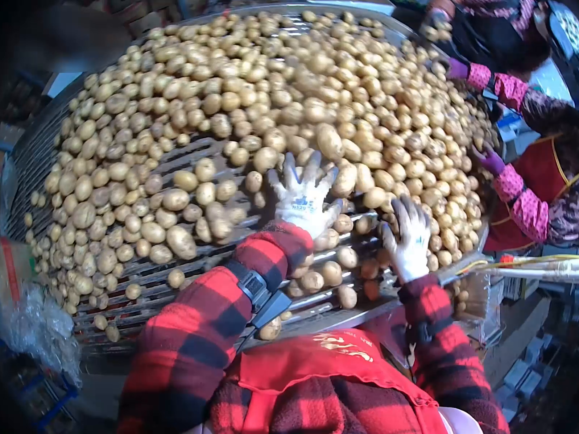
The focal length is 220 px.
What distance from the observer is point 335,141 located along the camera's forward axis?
0.429 metres

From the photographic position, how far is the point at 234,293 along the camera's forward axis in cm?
28.3

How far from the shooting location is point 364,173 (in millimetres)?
466

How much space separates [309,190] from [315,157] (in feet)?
0.234

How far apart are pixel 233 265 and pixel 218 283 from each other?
5.6 cm

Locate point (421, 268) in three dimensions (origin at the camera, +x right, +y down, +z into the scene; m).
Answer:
(0.247, 0.095, 0.359)

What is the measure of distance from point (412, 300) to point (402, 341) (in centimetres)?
9.2

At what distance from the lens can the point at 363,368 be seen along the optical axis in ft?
0.628

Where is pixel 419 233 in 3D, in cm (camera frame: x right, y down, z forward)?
(24.4, 2.8, 37.0)

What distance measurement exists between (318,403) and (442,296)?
312 mm

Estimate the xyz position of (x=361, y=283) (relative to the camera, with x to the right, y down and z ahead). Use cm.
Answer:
(17.5, 16.3, 51.1)

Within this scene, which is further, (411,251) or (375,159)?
(375,159)

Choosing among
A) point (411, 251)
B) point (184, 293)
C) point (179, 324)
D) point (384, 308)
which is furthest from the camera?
point (384, 308)

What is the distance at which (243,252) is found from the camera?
0.327 metres

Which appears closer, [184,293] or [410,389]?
[410,389]

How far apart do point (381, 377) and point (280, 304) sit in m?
0.187

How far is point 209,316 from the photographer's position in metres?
0.251

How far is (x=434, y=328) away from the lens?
0.948 ft

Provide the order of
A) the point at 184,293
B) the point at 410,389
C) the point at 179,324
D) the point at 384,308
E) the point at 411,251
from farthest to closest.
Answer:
the point at 384,308 → the point at 411,251 → the point at 184,293 → the point at 179,324 → the point at 410,389

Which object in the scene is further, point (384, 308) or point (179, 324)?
point (384, 308)

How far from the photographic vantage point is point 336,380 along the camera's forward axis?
6.93 inches

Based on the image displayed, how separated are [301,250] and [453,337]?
0.312 metres

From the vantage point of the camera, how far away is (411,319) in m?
0.338
